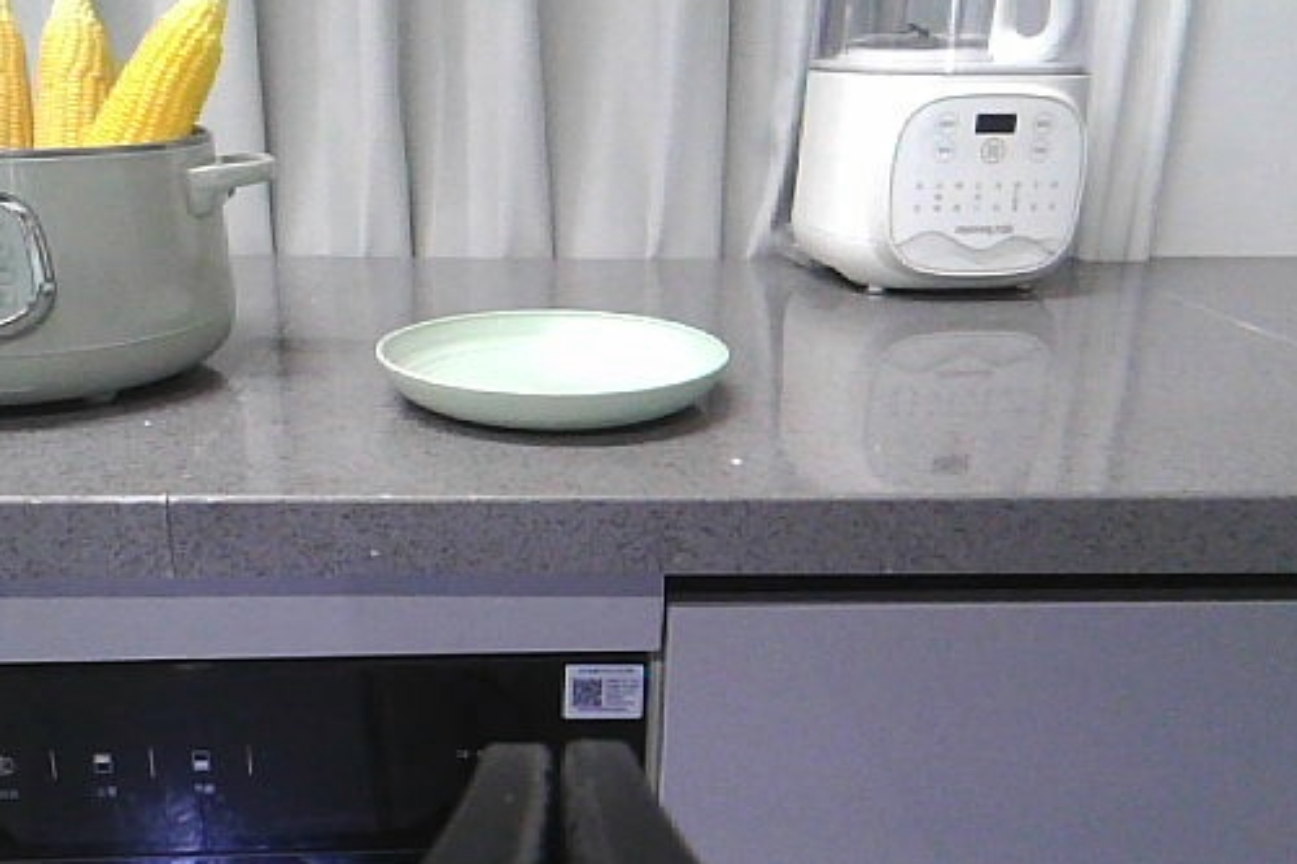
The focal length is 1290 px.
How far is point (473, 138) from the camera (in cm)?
116.5
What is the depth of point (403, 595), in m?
0.615
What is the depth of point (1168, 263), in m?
1.181
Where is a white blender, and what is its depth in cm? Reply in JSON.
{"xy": [942, 110], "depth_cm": 95.6}
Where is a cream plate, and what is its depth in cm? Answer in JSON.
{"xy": [504, 369], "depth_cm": 77.0}
